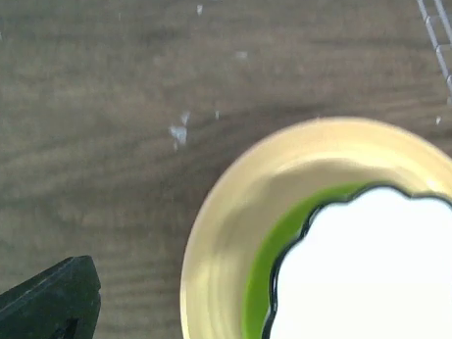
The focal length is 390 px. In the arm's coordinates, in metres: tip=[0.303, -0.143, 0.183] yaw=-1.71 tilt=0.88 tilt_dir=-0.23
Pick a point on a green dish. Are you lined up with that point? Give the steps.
Green dish: pixel (253, 313)
Going straight down, the gripper lands at: (250, 300)
Error right in the picture ≈ 0.002 m
Error up in the picture ≈ -0.006 m
Picture right, in the arm's axes = (cos(yaw), sin(yaw)) = (cos(-1.71), sin(-1.71)) = (-0.139, -0.990)
Picture up, in the arm's axes = (-sin(yaw), cos(yaw)) = (0.990, -0.139)
Move = error right * picture right + error up * picture up = 0.002 * (-0.139, -0.990) + (-0.006) * (0.990, -0.139) = (-0.006, -0.001) m
New position = tip + move = (0.303, -0.143) + (-0.006, -0.001) = (0.297, -0.144) m
Distance to move = sqrt((-0.006)^2 + (-0.001)^2) = 0.006 m
Lined up (within 0.02 m)? 0.006 < 0.02, so yes
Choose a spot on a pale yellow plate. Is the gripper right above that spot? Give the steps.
Pale yellow plate: pixel (310, 158)
Going straight down, the gripper lands at: (250, 300)
Error right in the picture ≈ 0.037 m
Error up in the picture ≈ 0.084 m
Picture right, in the arm's axes = (cos(yaw), sin(yaw)) = (cos(-1.71), sin(-1.71)) = (-0.139, -0.990)
Picture up, in the arm's axes = (-sin(yaw), cos(yaw)) = (0.990, -0.139)
Move = error right * picture right + error up * picture up = 0.037 * (-0.139, -0.990) + 0.084 * (0.990, -0.139) = (0.078, -0.048) m
New position = tip + move = (0.303, -0.143) + (0.078, -0.048) = (0.381, -0.191) m
Distance to move = sqrt(0.078^2 + (-0.048)^2) = 0.092 m
Lined up (within 0.02 m)? 0.092 >= 0.02, so no
